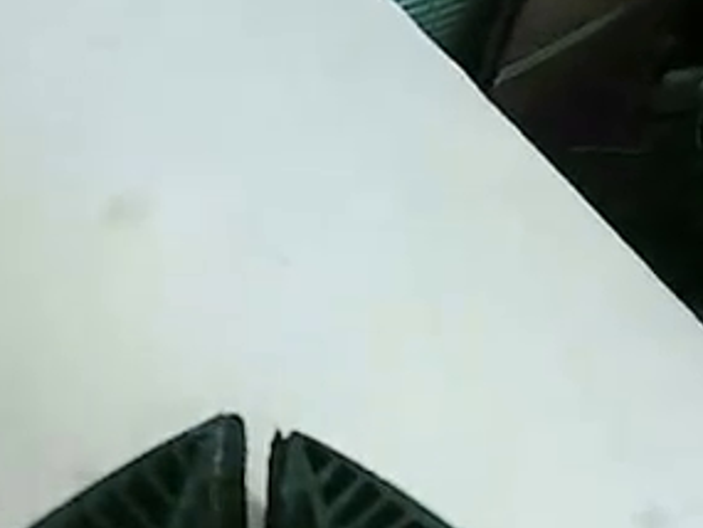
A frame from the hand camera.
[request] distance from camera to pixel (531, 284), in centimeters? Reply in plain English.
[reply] Looking through the camera, pixel (531, 284) is about 50.9 cm away.
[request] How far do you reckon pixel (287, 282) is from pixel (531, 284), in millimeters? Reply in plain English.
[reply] Straight-line distance, pixel (287, 282) to pixel (531, 284): 116 mm.
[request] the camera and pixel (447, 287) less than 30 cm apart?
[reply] no
